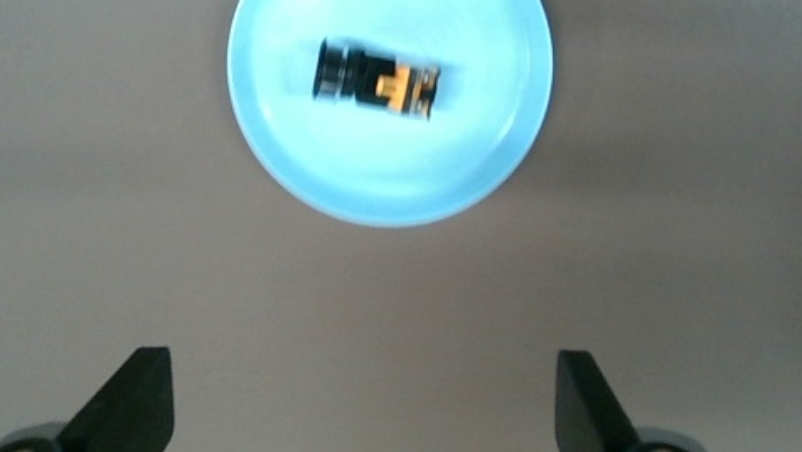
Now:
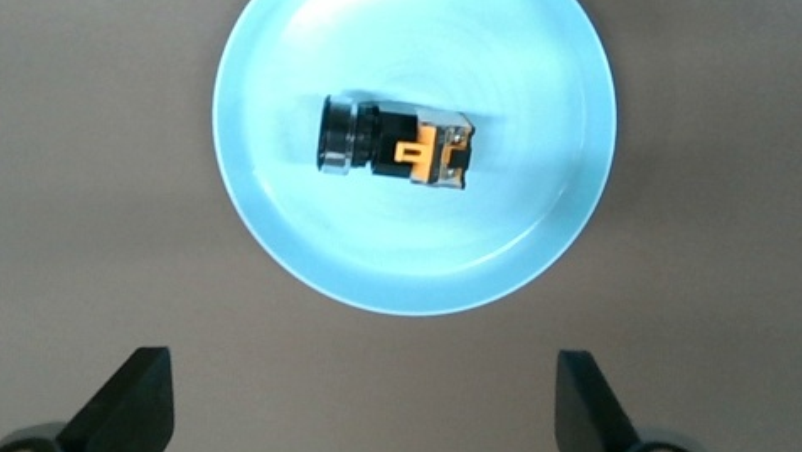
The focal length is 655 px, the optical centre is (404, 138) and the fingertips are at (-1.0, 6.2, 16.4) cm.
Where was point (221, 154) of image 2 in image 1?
[232, 84]
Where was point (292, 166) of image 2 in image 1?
[290, 97]
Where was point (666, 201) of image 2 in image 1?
[589, 145]
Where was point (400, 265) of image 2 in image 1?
[374, 183]
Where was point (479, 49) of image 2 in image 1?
[448, 11]
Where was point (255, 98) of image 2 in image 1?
[262, 40]
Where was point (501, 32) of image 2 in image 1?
out of view
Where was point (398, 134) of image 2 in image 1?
[380, 72]
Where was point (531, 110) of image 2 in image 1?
[486, 64]
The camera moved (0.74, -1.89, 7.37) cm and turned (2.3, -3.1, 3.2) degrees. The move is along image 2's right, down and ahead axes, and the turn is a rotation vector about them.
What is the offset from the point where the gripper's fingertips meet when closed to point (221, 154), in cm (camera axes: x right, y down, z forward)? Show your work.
Same point in image 1: (232, 84)
Lens distortion: small
With the camera's turn undone = (232, 84) rotated by (-2.3, 3.1, -3.2) degrees = (268, 119)
Parallax in x = 268 − 221 = 47 px
Pixels from centre = 268 − 404 = -136 px
Depth = (focal length × move right − pixels from centre × move ahead) / parallax = (655 × 0.74 − (-136) × 7.37) / 47 = (484.7 − (-1002.32)) / 47 = 1487.02 / 47 = 31.6 cm
Right of the camera = (x − centre x) × depth / focal length = (221 − 404) × 31.6 / 655 = -8.8 cm
Down from the camera = (y − centre y) × depth / focal length = (154 − 138) × 31.6 / 655 = 0.8 cm
Offset = (right, down, depth) − fingertips = (-8.8, 0.8, 31.6) − (-1.0, 6.2, 16.4) = (-7.8, -5.4, 15.2) cm
Would closing now pinch that exact spot? no
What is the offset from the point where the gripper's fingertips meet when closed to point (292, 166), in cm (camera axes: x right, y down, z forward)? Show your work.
Same point in image 1: (290, 97)
Lens distortion: small
With the camera's turn undone = (290, 97) rotated by (-2.3, 3.1, -3.2) degrees = (325, 129)
Parallax in y = 129 − 166 = -37 px
Pixels from centre = 129 − 138 = -9 px
Depth = (focal length × move down − pixels from centre × move ahead) / parallax = (655 × (-1.89) − (-9) × 7.37) / (-37) = (-1237.95 − (-66.33)) / (-37) = -1171.62 / (-37) = 31.7 cm
Right of the camera = (x − centre x) × depth / focal length = (292 − 404) × 31.7 / 655 = -5.4 cm
Down from the camera = (y − centre y) × depth / focal length = (166 − 138) × 31.7 / 655 = 1.4 cm
Offset = (right, down, depth) − fingertips = (-5.4, 1.4, 31.7) − (-1.0, 6.2, 16.4) = (-4.4, -4.8, 15.3) cm
Would closing now pinch that exact spot? no
